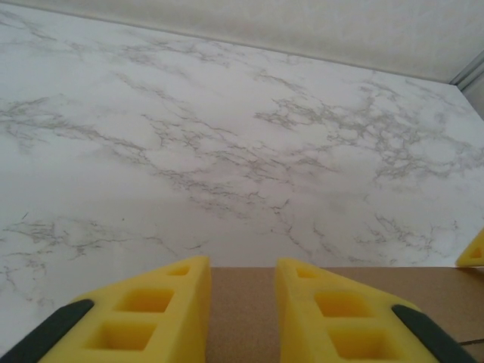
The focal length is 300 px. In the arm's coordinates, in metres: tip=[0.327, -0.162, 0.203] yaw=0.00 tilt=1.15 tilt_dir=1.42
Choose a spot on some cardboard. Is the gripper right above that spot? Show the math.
Cardboard: pixel (449, 294)
Spot straight below the gripper: (222, 293)
Gap right in the image ≈ 0.121 m
Gap up in the image ≈ 0.010 m
Image right, in the arm's axes = (cos(yaw), sin(yaw)) = (cos(0.00), sin(0.00)) = (1.000, 0.000)
Image up, in the arm's axes = (-sin(yaw), cos(yaw)) = (0.000, 1.000)
Move = gap right × image right + gap up × image up = 0.121 × (1.000, 0.000) + 0.010 × (0.000, 1.000) = (0.121, 0.010) m
New position = tip + move = (0.327, -0.162) + (0.121, 0.010) = (0.448, -0.152) m
Distance to move = √(0.121² + 0.010²) = 0.121 m
Lined up (within 0.02 m)? 0.121 ≥ 0.02, so no
